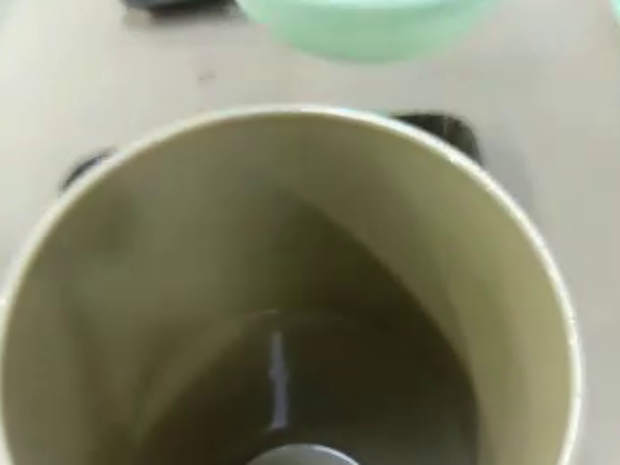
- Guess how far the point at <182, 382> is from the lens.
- 5.7 inches
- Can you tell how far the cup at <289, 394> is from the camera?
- 6.3 inches
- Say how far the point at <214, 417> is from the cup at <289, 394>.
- 0.8 inches
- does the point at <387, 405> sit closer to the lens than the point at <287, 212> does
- No
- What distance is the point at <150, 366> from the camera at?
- 5.3 inches
